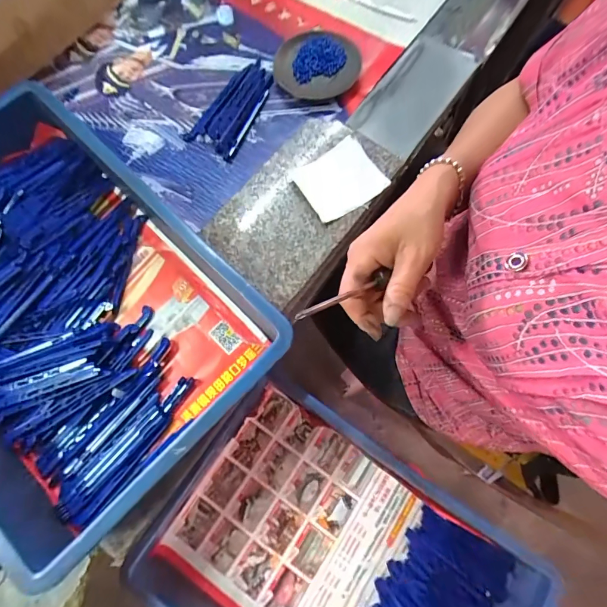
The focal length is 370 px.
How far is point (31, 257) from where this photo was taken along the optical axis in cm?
40.8

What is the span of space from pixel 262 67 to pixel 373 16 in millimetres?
190

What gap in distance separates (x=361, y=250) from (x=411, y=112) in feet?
0.946

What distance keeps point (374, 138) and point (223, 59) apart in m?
0.259

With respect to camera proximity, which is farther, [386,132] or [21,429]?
[386,132]

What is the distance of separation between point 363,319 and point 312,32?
0.466 m

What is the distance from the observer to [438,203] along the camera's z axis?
29.9 cm

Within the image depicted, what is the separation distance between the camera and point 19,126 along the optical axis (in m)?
0.438

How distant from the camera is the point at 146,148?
490mm

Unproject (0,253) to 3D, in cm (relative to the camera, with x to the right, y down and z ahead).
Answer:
(-33.1, -5.4, 40.5)

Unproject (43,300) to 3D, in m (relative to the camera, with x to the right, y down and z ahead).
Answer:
(-0.282, -0.003, 0.402)

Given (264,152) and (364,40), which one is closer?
(264,152)

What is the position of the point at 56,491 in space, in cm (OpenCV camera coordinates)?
(-24.1, 18.4, 36.2)

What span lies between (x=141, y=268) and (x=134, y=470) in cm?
21.9

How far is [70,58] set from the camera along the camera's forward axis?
53.4 cm

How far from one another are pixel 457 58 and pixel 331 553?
27.04 inches

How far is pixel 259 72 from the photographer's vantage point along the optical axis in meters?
0.515

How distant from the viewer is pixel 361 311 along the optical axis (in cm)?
30.0

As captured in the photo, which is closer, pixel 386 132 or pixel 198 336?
pixel 198 336

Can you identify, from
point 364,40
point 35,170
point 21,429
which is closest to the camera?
point 21,429

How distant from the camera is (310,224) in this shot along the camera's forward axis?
1.375ft

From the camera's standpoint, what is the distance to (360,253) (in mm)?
293

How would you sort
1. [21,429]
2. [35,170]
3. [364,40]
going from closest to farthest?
1. [21,429]
2. [35,170]
3. [364,40]
